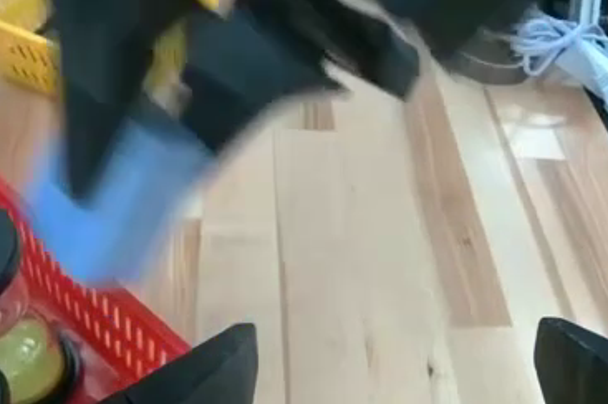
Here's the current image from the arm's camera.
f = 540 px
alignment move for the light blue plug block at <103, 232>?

9 cm left, 0 cm up

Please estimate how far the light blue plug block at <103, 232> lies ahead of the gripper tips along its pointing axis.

6 cm

